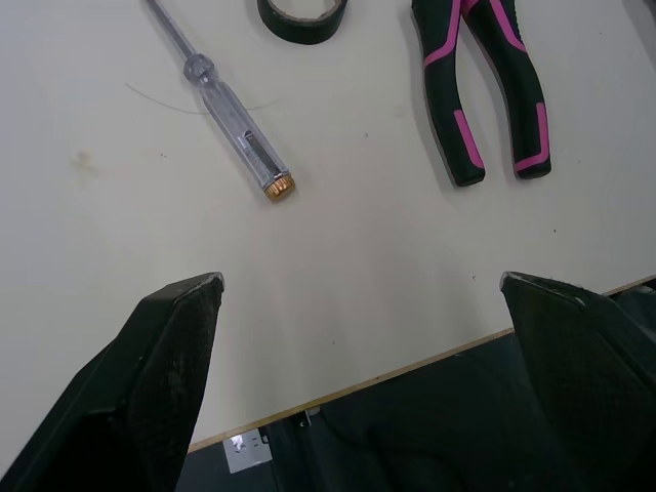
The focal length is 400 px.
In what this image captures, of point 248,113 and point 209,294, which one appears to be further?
point 248,113

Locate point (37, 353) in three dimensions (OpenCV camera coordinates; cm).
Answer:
(-11.2, 4.1, 15.3)

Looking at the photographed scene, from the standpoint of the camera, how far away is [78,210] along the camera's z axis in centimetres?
16.5

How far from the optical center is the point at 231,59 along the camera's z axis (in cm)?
18.6

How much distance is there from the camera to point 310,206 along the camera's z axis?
17.8 cm

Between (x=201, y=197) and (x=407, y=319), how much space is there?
0.103 metres

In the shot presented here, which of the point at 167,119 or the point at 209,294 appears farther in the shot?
the point at 167,119

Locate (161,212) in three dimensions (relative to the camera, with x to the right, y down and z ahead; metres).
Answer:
(-0.071, -0.014, 0.170)

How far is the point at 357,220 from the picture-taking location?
0.180 metres

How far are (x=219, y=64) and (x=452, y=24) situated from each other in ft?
0.353

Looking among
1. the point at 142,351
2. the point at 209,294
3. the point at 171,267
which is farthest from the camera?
the point at 171,267

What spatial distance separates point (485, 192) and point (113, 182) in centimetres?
16.6

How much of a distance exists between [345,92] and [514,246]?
0.106 m

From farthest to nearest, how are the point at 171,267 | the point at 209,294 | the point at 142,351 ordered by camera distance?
the point at 171,267
the point at 209,294
the point at 142,351

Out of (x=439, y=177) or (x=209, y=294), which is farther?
(x=439, y=177)

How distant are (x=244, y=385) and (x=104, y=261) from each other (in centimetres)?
7.6

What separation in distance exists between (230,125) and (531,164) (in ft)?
0.435

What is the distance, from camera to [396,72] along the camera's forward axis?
0.635 feet

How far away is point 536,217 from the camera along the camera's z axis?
0.620ft

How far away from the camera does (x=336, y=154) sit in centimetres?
18.4

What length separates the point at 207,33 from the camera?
18.6cm

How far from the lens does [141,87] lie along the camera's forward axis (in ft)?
0.584

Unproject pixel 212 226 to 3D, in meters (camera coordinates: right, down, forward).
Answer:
(-0.049, -0.009, 0.172)
